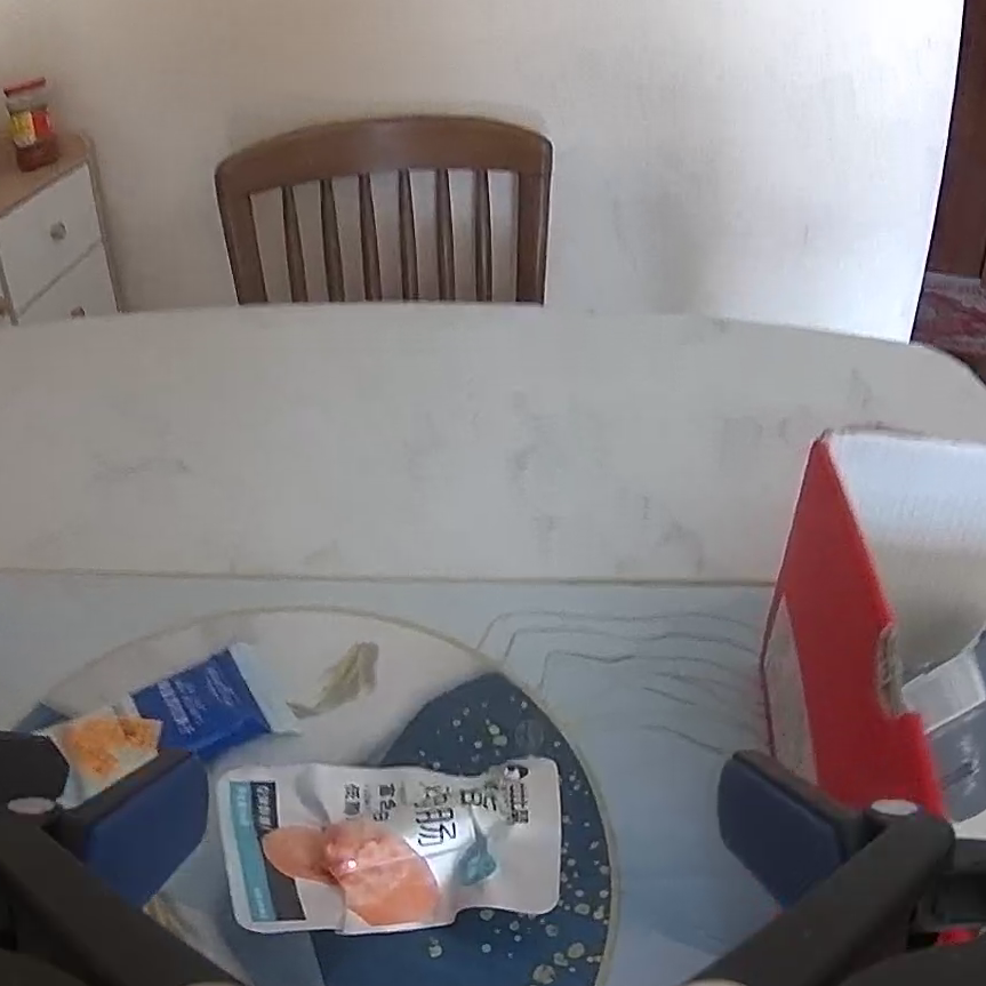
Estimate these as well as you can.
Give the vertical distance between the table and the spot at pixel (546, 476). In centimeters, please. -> approx. 0.0 centimetres
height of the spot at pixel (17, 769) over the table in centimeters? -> approx. 10.9 centimetres
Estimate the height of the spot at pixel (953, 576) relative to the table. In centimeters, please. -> approx. 5.6 centimetres
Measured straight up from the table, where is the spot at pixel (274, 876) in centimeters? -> approx. 2.0 centimetres
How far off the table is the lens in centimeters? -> approx. 25.6 centimetres
